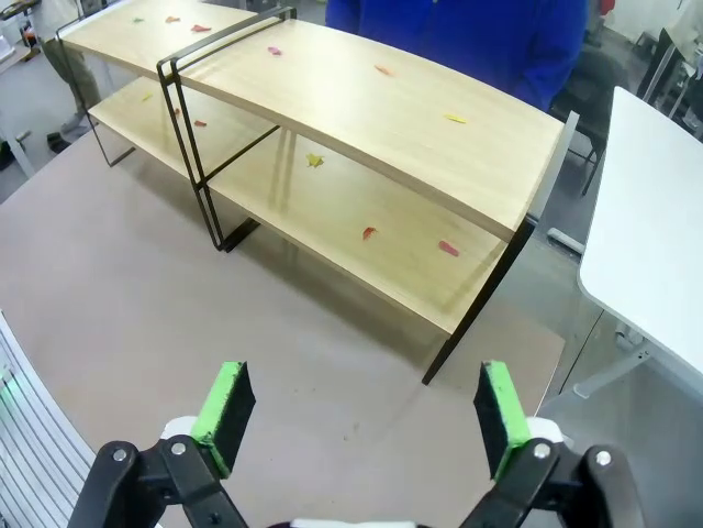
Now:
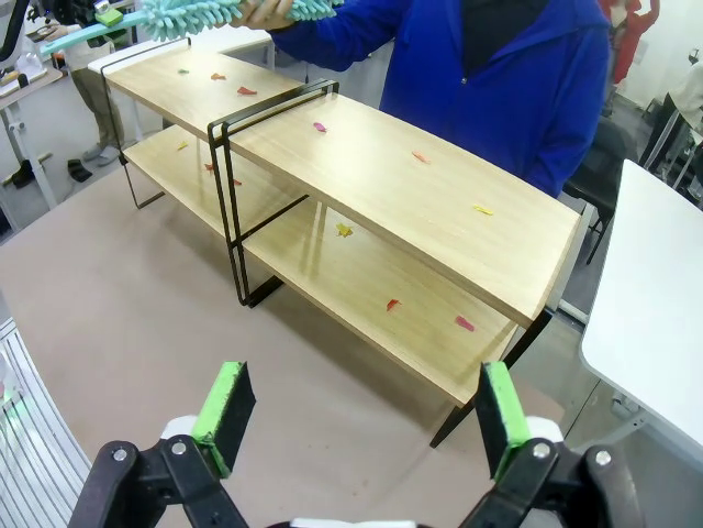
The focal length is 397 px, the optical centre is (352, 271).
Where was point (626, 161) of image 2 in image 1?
[617, 88]
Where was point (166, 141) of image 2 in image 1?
[130, 94]
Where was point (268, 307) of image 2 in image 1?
[245, 250]
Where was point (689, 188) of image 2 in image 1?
[684, 118]
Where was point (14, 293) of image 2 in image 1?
out of view
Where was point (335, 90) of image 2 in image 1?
[293, 16]
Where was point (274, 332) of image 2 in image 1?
[252, 275]
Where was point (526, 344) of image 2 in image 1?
[510, 260]
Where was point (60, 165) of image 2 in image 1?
[40, 141]
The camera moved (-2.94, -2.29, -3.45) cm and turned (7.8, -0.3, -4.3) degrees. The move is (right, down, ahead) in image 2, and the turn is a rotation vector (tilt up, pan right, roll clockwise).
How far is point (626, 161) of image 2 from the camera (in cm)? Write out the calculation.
Same point in image 1: (617, 88)
Lens distortion: too large to triangulate
Depth by eye ≈ 129.6 cm
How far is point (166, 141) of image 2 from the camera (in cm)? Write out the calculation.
Same point in image 1: (130, 94)
Lens distortion: too large to triangulate
Depth by eye ≈ 75.6 cm
